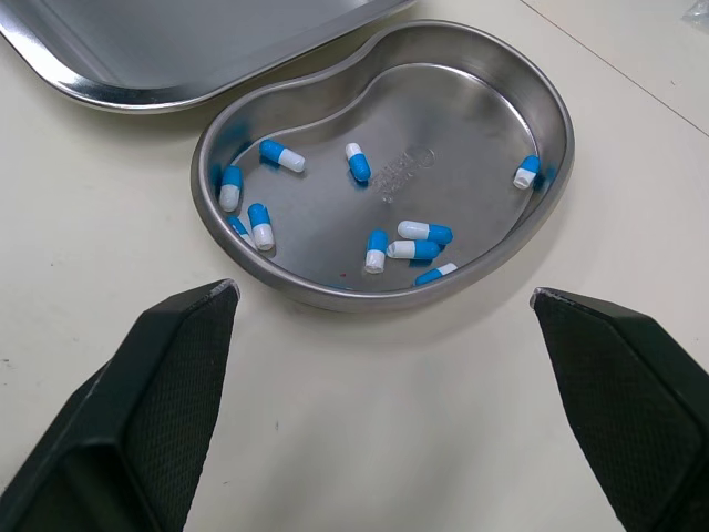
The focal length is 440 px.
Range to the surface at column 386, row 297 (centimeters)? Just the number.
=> 14.4
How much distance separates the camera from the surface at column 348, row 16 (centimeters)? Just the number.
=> 20.7
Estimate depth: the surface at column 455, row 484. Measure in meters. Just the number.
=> 0.139
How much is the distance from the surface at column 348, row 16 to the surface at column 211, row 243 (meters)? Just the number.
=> 0.129
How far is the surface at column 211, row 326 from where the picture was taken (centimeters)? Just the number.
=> 8.2
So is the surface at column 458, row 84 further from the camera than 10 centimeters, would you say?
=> yep
